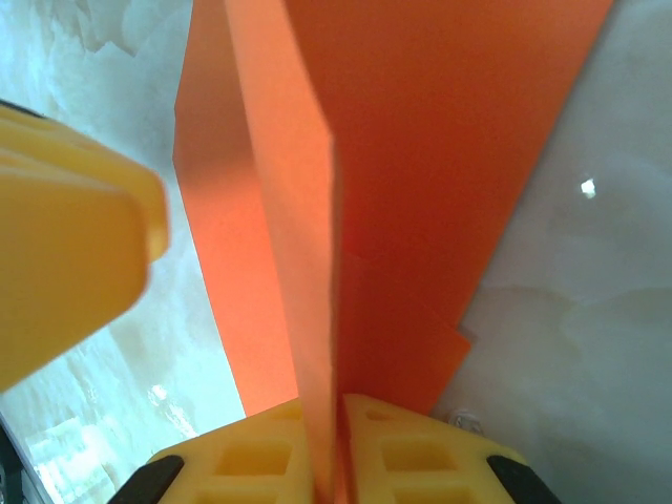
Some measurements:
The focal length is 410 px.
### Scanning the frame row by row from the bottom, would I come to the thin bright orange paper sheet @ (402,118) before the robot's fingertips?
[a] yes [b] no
[b]

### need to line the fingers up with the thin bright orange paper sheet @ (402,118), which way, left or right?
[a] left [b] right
[b]

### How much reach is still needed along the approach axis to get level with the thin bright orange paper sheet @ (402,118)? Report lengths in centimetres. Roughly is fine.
1cm.

